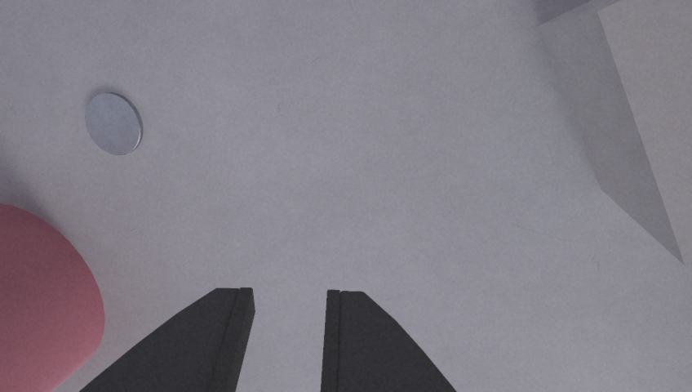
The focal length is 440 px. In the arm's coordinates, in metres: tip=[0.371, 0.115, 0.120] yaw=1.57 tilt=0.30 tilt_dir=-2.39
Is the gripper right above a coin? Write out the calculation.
Coin: pixel (113, 123)
Spot straight below the gripper: (359, 187)
Offset right in the picture ~ -0.093 m
Offset up in the picture ~ 0.016 m
Picture right, in the arm's axes = (cos(yaw), sin(yaw)) = (cos(1.57), sin(1.57)) = (0.001, 1.000)
Picture up, in the arm's axes = (-sin(yaw), cos(yaw)) = (-1.000, 0.001)
Move = offset right * picture right + offset up * picture up = -0.093 * (0.001, 1.000) + 0.016 * (-1.000, 0.001) = (-0.016, -0.093) m
New position = tip + move = (0.371, 0.115) + (-0.016, -0.093) = (0.355, 0.022) m
Length of the move = sqrt((-0.016)**2 + (-0.093)**2) = 0.094 m
Lined up (within 0.02 m)? 0.094 >= 0.02, so no
